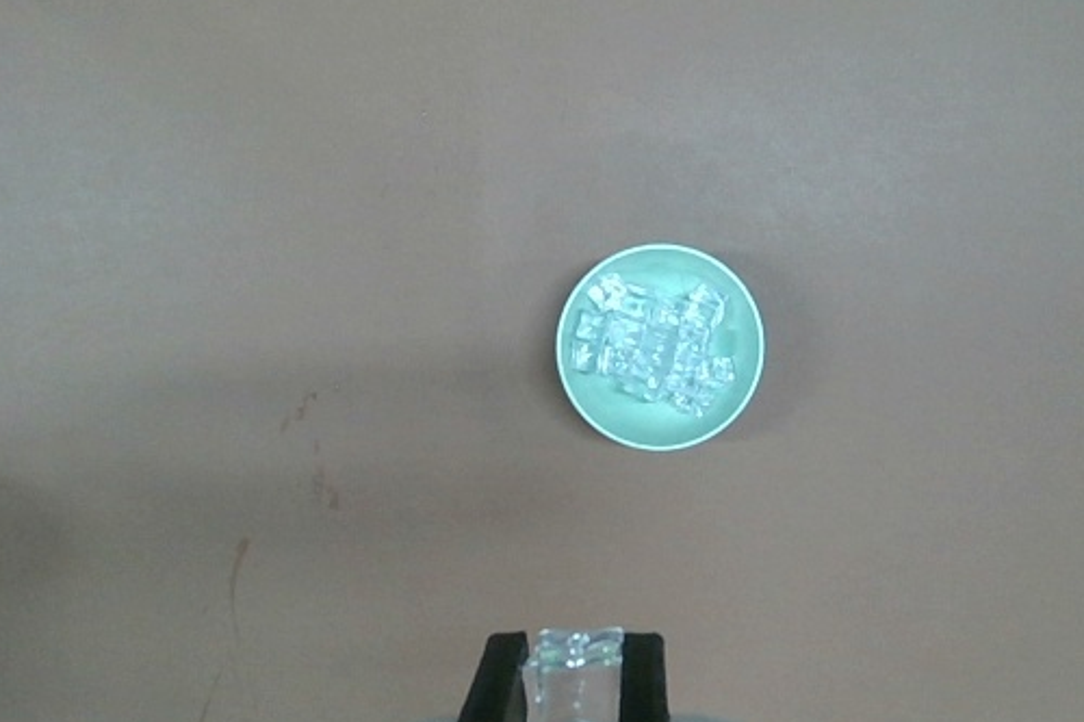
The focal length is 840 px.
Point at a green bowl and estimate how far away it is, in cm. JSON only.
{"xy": [670, 267], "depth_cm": 56.2}
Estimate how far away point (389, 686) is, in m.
0.633
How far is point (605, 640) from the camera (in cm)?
15.4
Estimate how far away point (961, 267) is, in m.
0.585
